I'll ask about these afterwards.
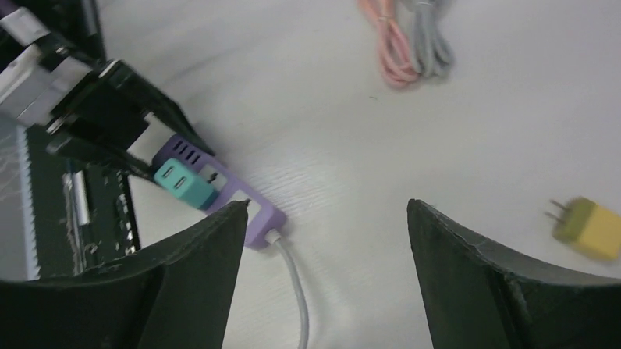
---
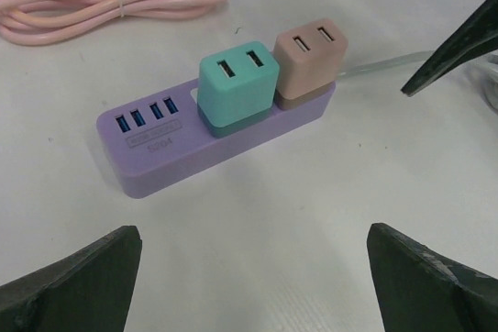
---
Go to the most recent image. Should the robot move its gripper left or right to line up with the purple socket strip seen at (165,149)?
Left.

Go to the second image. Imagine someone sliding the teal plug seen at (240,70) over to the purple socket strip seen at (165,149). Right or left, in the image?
Left.

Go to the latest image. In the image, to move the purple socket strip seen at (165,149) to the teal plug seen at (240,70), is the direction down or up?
Up.

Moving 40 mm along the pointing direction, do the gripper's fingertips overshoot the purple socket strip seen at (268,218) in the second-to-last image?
No.

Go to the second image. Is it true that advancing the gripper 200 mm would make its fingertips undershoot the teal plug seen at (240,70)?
No.

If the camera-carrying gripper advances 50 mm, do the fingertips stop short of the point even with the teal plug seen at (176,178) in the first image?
Yes.

